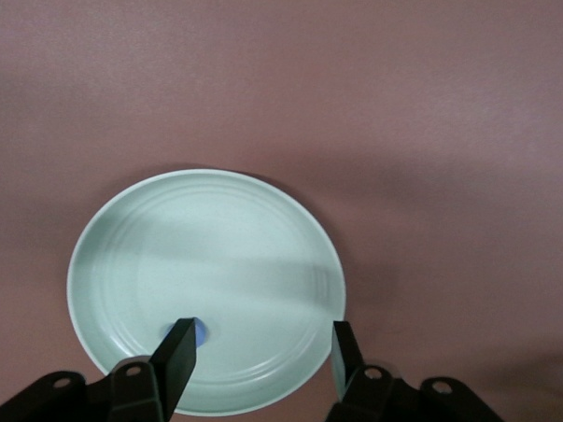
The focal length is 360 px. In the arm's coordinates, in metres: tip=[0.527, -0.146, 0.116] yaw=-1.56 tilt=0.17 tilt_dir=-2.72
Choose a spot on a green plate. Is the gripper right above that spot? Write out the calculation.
Green plate: at (218, 254)
Where the gripper would land: (261, 255)
Offset right in the picture ≈ -0.032 m
Offset up in the picture ≈ 0.002 m
Picture right, in the arm's axes = (cos(yaw), sin(yaw)) = (cos(-1.56), sin(-1.56)) = (0.011, -1.000)
Picture up, in the arm's axes = (-sin(yaw), cos(yaw)) = (1.000, 0.011)
Move = offset right × picture right + offset up × picture up = -0.032 × (0.011, -1.000) + 0.002 × (1.000, 0.011) = (0.002, 0.032) m
Target = tip + move = (0.527, -0.146) + (0.002, 0.032) = (0.529, -0.114) m
Length of the move = √(0.002² + 0.032²) = 0.032 m
Lined up (within 0.02 m)? 0.032 ≥ 0.02, so no
